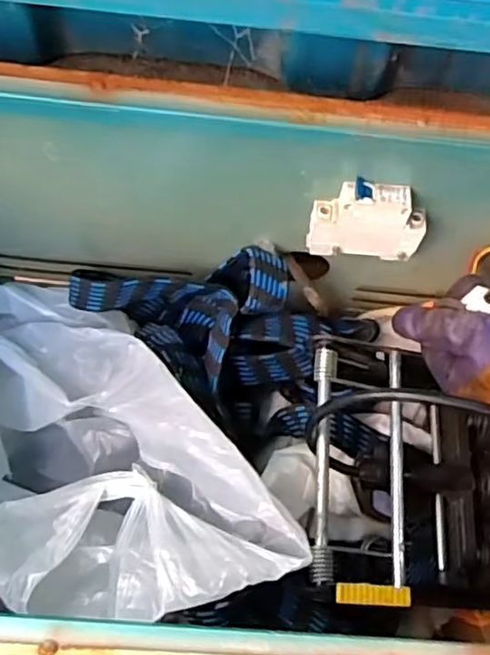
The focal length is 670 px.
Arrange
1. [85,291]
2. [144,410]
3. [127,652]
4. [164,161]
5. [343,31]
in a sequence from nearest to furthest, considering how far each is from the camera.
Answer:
[127,652]
[343,31]
[164,161]
[144,410]
[85,291]

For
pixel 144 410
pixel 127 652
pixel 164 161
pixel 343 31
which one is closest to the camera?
pixel 127 652

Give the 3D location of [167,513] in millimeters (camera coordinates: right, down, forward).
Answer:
(-49, 119, 422)

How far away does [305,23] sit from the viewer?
347 mm

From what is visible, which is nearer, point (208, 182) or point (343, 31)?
point (343, 31)

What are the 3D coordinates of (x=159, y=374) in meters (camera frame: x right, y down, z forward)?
(-0.063, 0.035, 0.487)

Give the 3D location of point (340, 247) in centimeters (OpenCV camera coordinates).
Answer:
(6.9, -5.8, 48.4)

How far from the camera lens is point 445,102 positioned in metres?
0.440

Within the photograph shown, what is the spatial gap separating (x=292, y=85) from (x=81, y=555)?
331mm

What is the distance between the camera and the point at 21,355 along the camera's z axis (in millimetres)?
533

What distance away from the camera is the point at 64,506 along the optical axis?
0.439 m

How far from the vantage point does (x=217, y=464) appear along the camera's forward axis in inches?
17.19

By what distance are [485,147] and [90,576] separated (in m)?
0.358

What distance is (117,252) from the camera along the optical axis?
540mm

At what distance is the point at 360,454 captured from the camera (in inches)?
20.53

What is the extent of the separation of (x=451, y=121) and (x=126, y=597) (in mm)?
340

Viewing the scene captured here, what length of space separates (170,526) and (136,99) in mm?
253

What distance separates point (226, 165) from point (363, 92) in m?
0.097

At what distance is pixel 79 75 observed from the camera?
0.370m

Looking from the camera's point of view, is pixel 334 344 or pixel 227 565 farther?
pixel 334 344

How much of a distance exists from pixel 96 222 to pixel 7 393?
0.161m

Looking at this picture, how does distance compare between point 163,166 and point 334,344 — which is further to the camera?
point 334,344

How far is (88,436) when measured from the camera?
498mm
